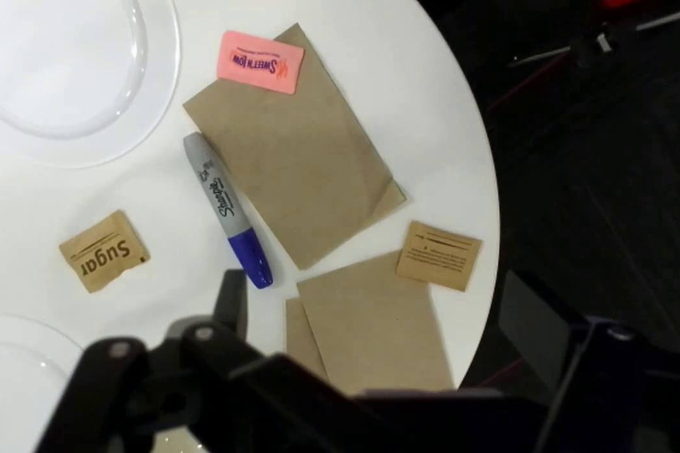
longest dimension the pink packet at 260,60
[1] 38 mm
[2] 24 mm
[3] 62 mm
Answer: [3]
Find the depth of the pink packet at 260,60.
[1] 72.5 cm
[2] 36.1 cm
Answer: [2]
